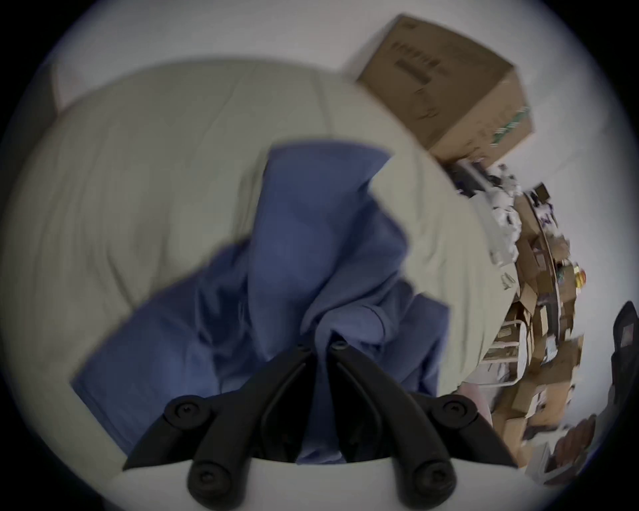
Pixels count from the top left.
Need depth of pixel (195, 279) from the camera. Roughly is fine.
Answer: 13 cm
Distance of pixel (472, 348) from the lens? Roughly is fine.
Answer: 25 cm
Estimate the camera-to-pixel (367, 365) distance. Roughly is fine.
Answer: 7 cm
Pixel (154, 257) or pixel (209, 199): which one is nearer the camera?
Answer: pixel (154, 257)
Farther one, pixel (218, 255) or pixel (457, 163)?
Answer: pixel (457, 163)
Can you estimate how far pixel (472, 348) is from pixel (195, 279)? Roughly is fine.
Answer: 44 cm
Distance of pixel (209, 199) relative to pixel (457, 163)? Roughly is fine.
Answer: 80 cm
